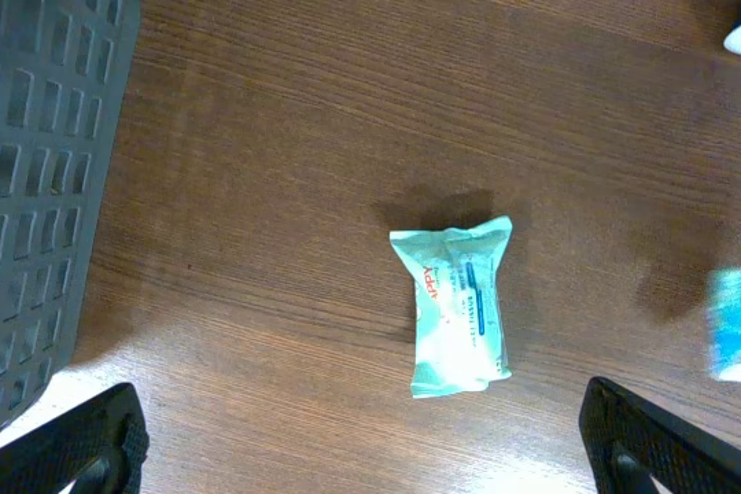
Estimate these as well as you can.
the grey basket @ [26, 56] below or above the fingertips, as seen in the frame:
Above.
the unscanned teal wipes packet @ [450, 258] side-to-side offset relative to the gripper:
Right by 5.9 centimeters.
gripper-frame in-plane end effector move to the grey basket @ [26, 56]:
Left by 17.0 centimeters; up by 6.1 centimeters.
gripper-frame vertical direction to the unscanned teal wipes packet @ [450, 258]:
Down.
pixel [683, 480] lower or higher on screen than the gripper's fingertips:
Lower.
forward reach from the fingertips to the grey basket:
16.9 centimeters.
